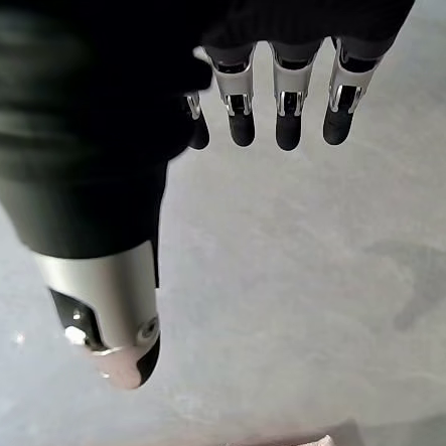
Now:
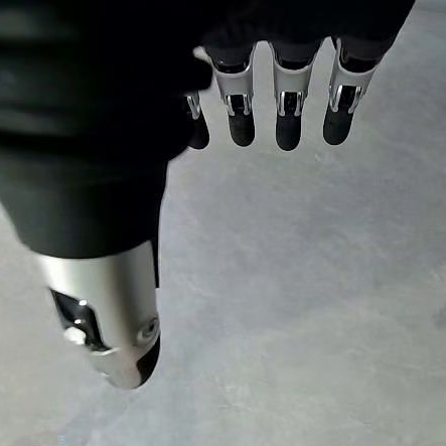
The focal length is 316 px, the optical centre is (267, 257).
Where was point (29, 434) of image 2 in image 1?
out of view
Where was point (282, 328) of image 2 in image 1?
[242, 331]
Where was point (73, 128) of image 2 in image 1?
on the gripper
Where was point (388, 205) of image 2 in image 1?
[354, 205]
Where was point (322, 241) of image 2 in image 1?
[287, 239]
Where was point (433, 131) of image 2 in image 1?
[400, 132]
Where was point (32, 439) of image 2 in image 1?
out of view
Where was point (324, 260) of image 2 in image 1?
[289, 259]
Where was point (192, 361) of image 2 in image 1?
hidden
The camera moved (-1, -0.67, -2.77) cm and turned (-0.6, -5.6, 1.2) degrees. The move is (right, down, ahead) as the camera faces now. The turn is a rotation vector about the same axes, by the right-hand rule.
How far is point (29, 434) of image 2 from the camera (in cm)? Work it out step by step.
Match in image 1: out of view, so can't triangulate
Depth by eye ≈ 32.8 cm
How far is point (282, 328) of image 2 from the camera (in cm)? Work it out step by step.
Match in image 1: (242, 331)
Lens distortion: small
Corrected for the turn = (242, 331) rotated by (0.6, 5.6, -1.2) degrees = (274, 328)
Disparity in x = 274 - 282 = -8 px, too small to triangulate
Depth by eye ≈ 39.7 cm
